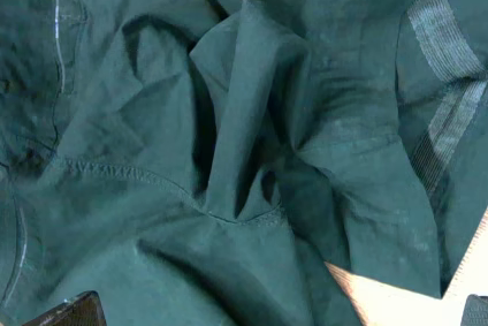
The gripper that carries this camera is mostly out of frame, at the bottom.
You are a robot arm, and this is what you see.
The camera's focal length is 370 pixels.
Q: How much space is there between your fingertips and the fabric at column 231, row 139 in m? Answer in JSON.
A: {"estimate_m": 0.131}
